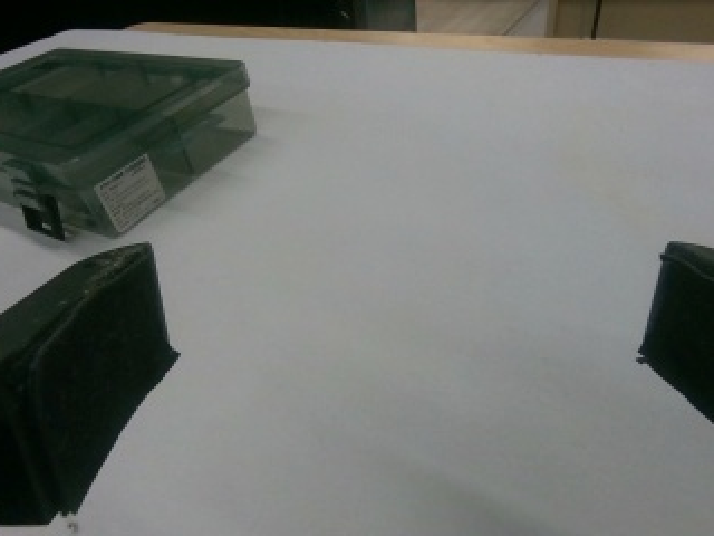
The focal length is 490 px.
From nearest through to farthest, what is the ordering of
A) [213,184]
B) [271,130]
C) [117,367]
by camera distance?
[117,367], [213,184], [271,130]

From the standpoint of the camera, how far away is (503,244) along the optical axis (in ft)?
0.697

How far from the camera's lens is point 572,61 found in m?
0.355

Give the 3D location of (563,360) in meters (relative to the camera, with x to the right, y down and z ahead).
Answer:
(0.070, 0.032, 0.163)

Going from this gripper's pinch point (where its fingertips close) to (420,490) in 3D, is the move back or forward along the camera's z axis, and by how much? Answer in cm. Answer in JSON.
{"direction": "forward", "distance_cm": 2.6}

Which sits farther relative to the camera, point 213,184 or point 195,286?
point 213,184

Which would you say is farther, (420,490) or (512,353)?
(512,353)

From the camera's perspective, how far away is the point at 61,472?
0.209 feet

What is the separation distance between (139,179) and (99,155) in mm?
26

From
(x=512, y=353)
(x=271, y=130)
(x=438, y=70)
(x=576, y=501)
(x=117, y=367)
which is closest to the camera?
(x=117, y=367)

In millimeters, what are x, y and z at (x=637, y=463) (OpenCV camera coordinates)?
(79, 55, 134)

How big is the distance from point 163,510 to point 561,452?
119 mm

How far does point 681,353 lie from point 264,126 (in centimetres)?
31.2

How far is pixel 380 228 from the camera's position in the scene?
0.234 meters

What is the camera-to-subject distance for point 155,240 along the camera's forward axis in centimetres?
25.4

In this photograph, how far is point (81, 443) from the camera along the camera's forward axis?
0.223 feet

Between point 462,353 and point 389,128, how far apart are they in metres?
0.187

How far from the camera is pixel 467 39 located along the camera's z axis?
19.06 inches

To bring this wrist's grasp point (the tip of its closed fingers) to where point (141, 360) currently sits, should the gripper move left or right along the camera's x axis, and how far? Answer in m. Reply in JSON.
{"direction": "left", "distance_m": 0.049}

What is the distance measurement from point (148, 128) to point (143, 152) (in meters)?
0.013

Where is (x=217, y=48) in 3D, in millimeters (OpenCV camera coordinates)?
(-144, -227, 501)

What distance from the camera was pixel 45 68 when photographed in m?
0.362

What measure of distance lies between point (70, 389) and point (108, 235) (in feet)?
0.717

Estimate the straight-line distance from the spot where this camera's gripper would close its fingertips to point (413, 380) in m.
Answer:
0.062

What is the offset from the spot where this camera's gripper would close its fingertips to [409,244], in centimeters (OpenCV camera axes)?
(1.2, -1.9, 11.0)

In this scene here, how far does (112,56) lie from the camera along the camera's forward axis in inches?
13.98

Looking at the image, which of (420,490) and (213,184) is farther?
(213,184)
